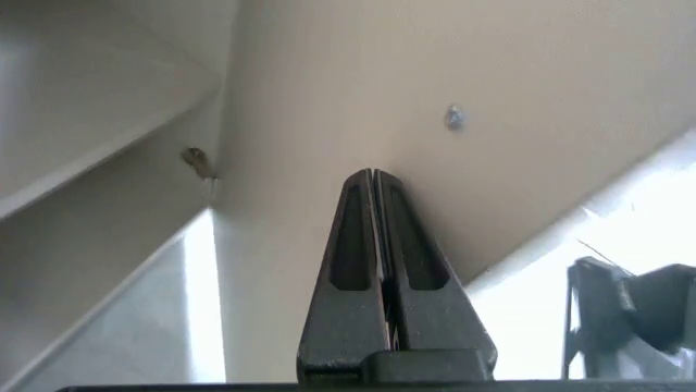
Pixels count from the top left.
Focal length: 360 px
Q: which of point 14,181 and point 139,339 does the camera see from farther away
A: point 139,339
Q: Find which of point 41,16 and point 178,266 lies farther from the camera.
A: point 178,266
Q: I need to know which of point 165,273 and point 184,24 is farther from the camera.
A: point 165,273
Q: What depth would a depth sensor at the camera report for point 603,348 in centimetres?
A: 39.7
